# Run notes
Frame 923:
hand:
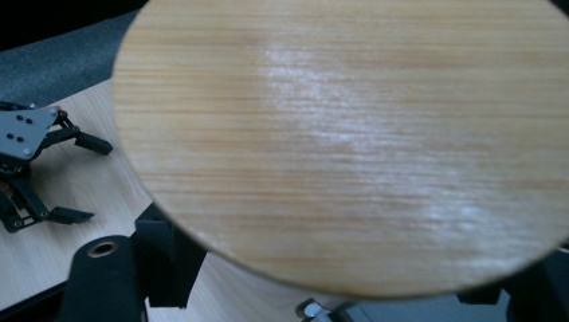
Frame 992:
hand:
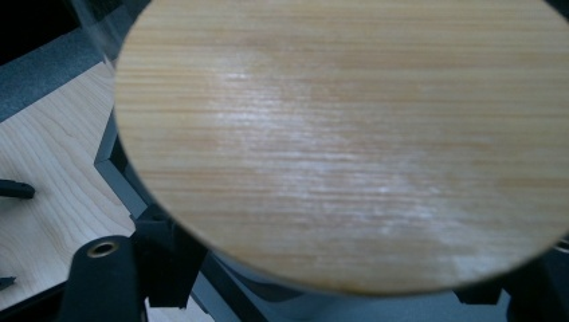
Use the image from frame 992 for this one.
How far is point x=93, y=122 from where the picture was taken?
0.38 m

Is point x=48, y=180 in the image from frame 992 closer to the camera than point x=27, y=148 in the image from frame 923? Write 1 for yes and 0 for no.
0

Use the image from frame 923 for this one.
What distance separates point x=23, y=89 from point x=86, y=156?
1.06 m

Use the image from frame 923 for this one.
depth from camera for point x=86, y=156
0.39 m

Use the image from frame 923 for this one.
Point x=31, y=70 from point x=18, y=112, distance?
1.20 m

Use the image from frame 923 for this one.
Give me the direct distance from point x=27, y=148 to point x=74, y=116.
0.17 m

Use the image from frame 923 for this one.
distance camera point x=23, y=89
1.11 m

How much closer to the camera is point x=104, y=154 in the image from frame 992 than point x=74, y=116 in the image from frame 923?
0.23 m

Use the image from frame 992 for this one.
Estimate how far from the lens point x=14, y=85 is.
1.11 m

